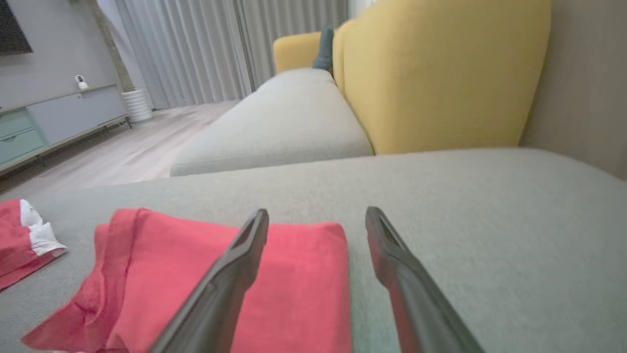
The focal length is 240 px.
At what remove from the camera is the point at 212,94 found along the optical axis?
358.0 cm

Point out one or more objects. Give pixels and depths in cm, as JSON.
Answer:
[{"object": "garment", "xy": [171, 274], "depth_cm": 17.0}]

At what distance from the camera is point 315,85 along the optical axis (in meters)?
1.349

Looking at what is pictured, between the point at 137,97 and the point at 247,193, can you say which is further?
the point at 137,97

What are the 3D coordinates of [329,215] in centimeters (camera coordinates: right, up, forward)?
(1.8, -2.2, 27.4)

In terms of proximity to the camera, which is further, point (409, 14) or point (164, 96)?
point (164, 96)

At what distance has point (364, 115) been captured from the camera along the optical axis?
770 mm

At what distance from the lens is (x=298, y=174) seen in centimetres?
38.2

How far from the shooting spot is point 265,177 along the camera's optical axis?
0.391 m

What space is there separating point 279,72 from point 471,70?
2575 mm

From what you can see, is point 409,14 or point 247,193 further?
point 409,14

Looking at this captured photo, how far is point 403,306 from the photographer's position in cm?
6.9

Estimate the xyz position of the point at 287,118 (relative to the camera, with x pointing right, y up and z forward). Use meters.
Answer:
(-0.082, 0.239, 0.743)

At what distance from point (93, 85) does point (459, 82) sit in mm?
3663

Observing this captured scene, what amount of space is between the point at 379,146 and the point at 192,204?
1.534 feet

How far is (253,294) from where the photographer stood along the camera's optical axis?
158 millimetres

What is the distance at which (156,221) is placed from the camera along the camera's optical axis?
0.195 meters

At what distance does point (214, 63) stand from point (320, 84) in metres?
2.737
